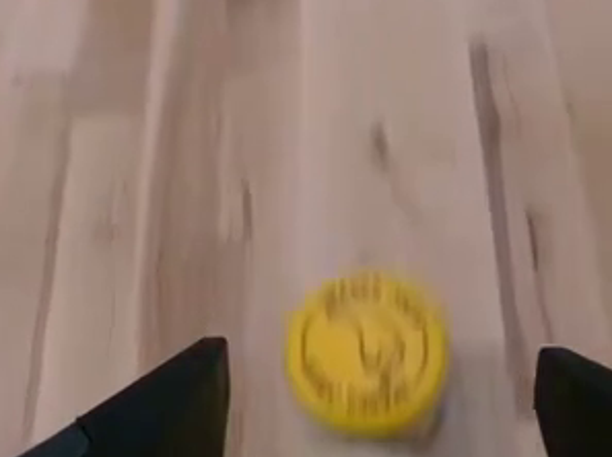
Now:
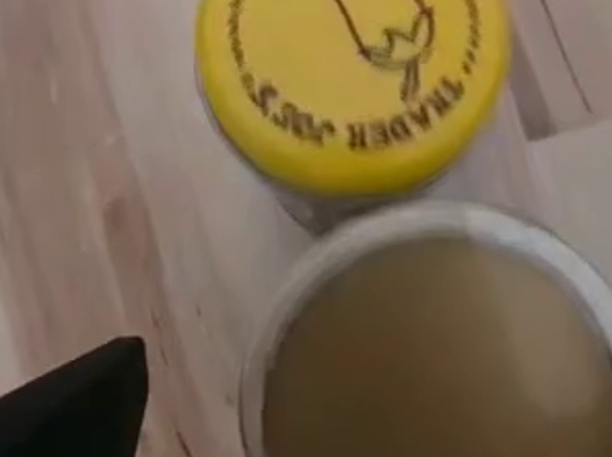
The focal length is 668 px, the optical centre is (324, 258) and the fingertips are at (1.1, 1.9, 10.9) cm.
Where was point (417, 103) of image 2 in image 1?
[385, 392]
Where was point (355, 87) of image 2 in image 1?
[356, 376]
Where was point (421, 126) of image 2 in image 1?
[385, 405]
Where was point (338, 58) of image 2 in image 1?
[351, 359]
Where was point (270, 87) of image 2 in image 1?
[314, 365]
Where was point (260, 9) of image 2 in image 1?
[319, 328]
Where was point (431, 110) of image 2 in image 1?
[392, 397]
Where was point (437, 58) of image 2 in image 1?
[402, 370]
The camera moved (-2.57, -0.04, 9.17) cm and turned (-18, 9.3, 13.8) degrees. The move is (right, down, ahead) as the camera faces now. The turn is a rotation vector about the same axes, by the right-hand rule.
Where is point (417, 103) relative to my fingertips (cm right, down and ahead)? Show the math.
Same point in image 1: (385, 392)
Lens distortion: small
Corrected for the turn = (385, 392) rotated by (18, -9.3, -13.8) degrees = (281, 176)
Parallax in x = 281 - 417 = -136 px
Pixels from centre = 281 - 324 = -43 px
Depth = (focal length · move right - pixels from centre · move ahead) / parallax = (668 · (-2.57) - (-43) · 9.17) / (-136) = (-1716.76 - (-394.31)) / (-136) = -1322.45 / (-136) = 9.7 cm
Right of the camera = (x - centre x) · depth / focal length = (417 - 324) · 9.7 / 668 = 1.4 cm
Down from the camera = (y - centre y) · depth / focal length = (103 - 258) · 9.7 / 668 = -2.3 cm
From the fingertips = (right, down, depth) - fingertips = (1.4, -2.3, 9.7) - (1.1, 1.9, 10.9) = (0.3, -4.2, -1.2) cm
Between the fingers? no
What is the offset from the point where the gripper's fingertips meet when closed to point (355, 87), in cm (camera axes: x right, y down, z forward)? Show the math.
Same point in image 1: (356, 376)
Lens distortion: small
Corrected for the turn = (356, 376) rotated by (18, -9.3, -13.8) degrees = (249, 168)
Parallax in x = 249 - 355 = -106 px
Pixels from centre = 249 - 324 = -75 px
Depth = (focal length · move right - pixels from centre · move ahead) / parallax = (668 · (-2.57) - (-75) · 9.17) / (-106) = (-1716.76 - (-687.75)) / (-106) = -1029.01 / (-106) = 9.7 cm
Right of the camera = (x - centre x) · depth / focal length = (355 - 324) · 9.7 / 668 = 0.5 cm
Down from the camera = (y - centre y) · depth / focal length = (87 - 258) · 9.7 / 668 = -2.5 cm
From the fingertips = (right, down, depth) - fingertips = (0.5, -2.5, 9.7) - (1.1, 1.9, 10.9) = (-0.6, -4.4, -1.2) cm
Between the fingers? no
